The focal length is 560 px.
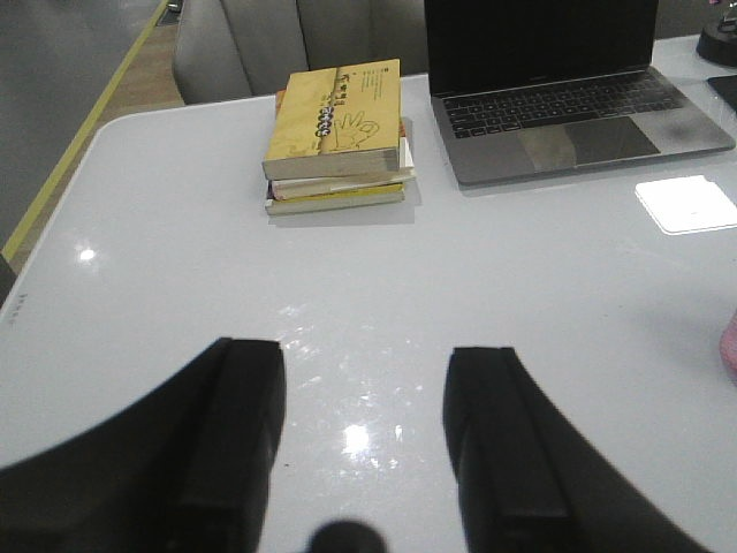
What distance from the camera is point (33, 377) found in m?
0.49

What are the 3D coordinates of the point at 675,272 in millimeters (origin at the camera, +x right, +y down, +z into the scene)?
(267, 19, 498)

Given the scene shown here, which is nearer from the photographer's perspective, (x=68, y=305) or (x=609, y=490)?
(x=609, y=490)

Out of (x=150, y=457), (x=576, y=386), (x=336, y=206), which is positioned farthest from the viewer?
(x=336, y=206)

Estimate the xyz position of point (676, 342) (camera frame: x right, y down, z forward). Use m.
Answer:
(0.239, 0.071, 0.444)

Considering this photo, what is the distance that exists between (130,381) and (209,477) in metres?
0.44

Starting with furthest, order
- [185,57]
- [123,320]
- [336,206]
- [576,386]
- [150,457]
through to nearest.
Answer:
1. [185,57]
2. [336,206]
3. [123,320]
4. [576,386]
5. [150,457]

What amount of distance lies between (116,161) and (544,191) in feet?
1.79

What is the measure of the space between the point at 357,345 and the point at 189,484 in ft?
1.31

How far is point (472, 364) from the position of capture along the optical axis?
0.346 ft

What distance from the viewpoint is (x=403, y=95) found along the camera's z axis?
809 millimetres

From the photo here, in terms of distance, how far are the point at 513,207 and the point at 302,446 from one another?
0.33 metres

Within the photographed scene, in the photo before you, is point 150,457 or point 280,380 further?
point 280,380

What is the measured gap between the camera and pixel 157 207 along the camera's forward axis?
0.66 m

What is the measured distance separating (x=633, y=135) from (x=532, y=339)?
1.061 ft

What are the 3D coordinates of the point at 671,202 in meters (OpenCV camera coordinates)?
(0.302, -0.049, 0.568)

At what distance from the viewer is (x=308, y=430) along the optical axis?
1.380ft

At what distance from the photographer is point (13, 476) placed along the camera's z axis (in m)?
0.07

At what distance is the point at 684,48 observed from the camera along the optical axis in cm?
81.8

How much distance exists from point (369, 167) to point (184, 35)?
0.56 meters

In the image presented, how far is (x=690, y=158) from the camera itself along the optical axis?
24.37 inches

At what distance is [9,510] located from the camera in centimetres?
6.0
